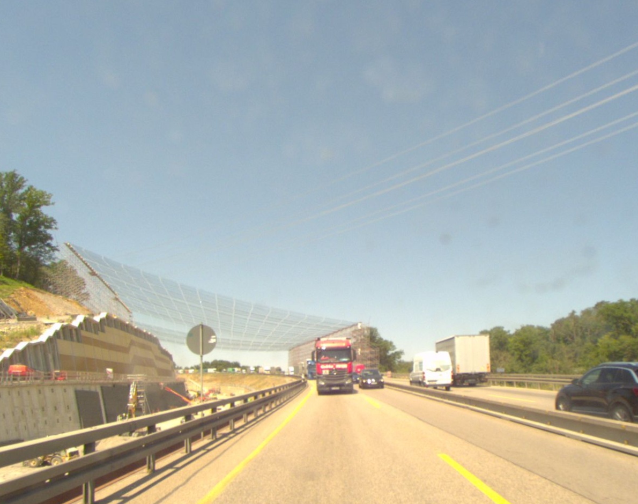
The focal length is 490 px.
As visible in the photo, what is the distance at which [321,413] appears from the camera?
18.0m

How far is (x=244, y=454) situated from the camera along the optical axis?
31.4 ft

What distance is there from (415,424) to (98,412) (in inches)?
2759

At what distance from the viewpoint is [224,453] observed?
32.0 ft

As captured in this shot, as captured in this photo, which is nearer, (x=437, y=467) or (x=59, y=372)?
(x=437, y=467)

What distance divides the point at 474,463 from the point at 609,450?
2436 millimetres

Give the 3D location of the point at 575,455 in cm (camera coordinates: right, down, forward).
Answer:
(469, 361, 804)

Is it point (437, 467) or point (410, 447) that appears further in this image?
point (410, 447)

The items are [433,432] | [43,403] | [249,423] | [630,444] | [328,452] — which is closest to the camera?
[630,444]

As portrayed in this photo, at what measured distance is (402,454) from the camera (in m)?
8.76

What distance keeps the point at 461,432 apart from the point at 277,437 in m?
4.70

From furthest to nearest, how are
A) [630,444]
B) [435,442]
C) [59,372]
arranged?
[59,372] → [435,442] → [630,444]

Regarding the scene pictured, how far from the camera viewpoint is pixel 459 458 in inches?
321

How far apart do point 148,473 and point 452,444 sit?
6.15m

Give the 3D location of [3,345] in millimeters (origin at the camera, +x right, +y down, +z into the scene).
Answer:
(-40810, 12280, 64401)

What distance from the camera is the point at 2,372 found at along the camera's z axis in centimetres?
5037

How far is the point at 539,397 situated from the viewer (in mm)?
22129

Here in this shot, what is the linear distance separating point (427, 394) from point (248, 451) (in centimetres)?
1665

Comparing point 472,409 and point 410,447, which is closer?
point 410,447

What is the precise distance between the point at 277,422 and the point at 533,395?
1456 centimetres

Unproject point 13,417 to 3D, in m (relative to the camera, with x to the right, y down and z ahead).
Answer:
(-32.67, 17.63, 51.10)

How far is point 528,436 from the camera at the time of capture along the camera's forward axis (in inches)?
410

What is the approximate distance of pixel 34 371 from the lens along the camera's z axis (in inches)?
2290
